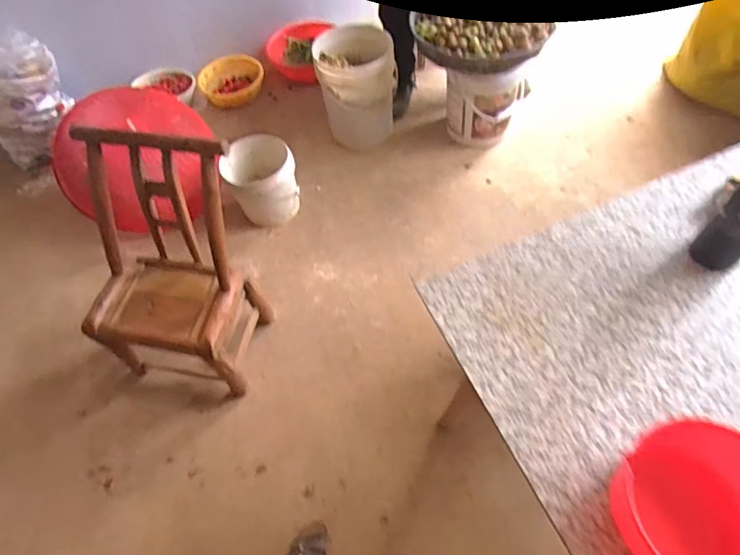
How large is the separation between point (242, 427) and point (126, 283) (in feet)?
1.664

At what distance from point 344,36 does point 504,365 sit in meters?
1.493

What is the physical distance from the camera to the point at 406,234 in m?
1.623

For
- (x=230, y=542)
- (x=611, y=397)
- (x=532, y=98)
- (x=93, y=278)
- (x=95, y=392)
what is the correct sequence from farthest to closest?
(x=532, y=98)
(x=93, y=278)
(x=95, y=392)
(x=230, y=542)
(x=611, y=397)

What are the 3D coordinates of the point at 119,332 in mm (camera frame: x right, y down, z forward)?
(-652, 143, 1241)

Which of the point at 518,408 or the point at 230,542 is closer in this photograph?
the point at 518,408

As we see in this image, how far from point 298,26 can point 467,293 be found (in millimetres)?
1934

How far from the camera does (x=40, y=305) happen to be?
1636 millimetres

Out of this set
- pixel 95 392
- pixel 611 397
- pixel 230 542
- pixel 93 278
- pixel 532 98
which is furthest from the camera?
pixel 532 98

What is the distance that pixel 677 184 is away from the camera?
0.874m

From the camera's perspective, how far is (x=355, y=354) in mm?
1429

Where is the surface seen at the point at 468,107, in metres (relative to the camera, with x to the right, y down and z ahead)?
(0.362, -0.622, 1.700)

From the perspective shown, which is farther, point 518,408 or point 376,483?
point 376,483

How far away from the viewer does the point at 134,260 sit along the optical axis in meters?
1.304

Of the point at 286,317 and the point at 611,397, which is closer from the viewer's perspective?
the point at 611,397

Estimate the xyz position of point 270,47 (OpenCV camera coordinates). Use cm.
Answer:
(-46.3, -108.6, 221.6)

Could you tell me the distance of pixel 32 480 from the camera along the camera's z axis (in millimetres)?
1345

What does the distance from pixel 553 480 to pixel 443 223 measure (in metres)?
1.121

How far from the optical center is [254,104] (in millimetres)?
2154

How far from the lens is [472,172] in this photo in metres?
1.784

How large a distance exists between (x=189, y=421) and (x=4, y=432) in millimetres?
567

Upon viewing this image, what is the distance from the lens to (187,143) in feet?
3.434

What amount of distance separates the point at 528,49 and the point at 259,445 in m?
1.463
